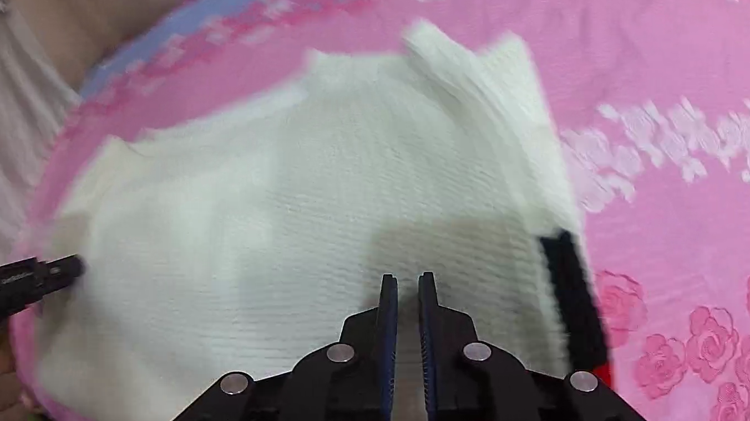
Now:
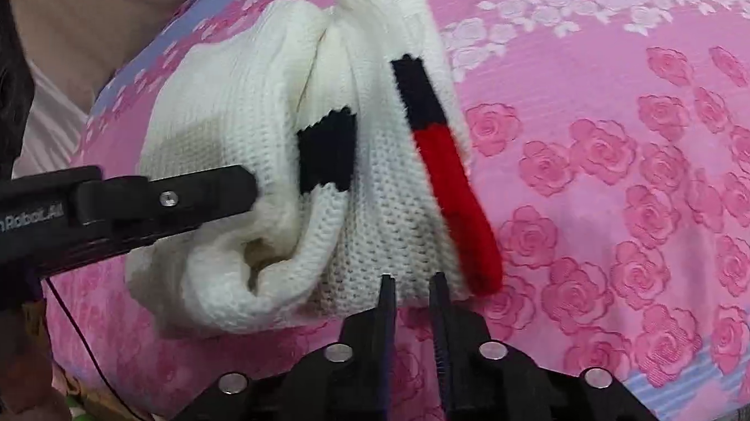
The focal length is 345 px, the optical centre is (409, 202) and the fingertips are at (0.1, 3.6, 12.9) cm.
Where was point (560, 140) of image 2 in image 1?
[679, 334]
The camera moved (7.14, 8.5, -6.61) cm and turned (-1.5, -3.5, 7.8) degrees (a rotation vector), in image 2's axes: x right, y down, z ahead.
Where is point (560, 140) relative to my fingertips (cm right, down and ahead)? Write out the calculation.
In image 1: (679, 334)
Lens distortion: too large to triangulate
Depth by eye ≈ 19.3 cm
Right of the camera ≈ 9.1 cm
Down from the camera ≈ -3.8 cm
Offset = (right, down, depth) - fingertips = (9.1, -3.8, 19.3) - (0.1, 3.6, 12.9) = (9.0, -7.4, 6.4) cm
Between the fingers? no
